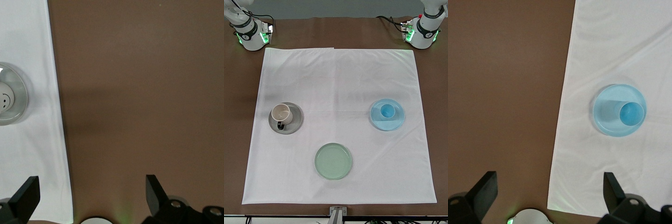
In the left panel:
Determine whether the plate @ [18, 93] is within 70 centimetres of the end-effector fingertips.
Yes
